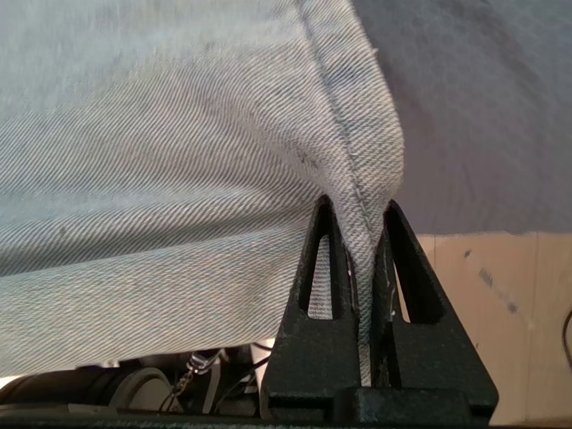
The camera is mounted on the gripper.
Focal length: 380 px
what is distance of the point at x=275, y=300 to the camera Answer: 0.156 m.
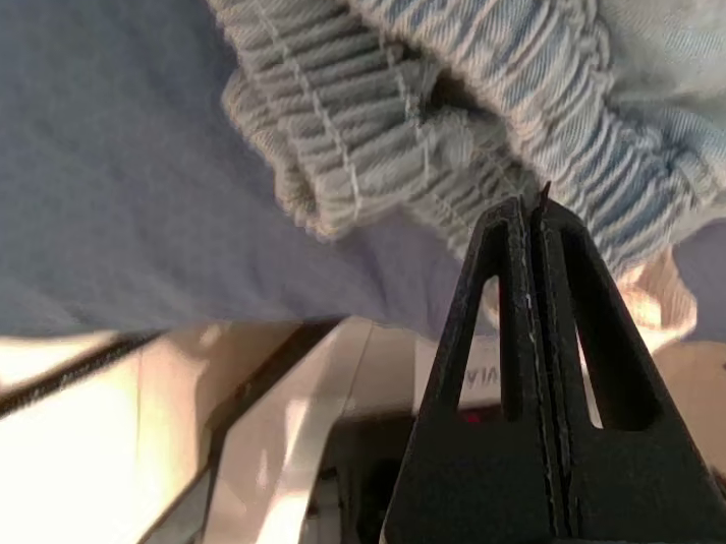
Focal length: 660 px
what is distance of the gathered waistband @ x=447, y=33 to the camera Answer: 0.151 m.
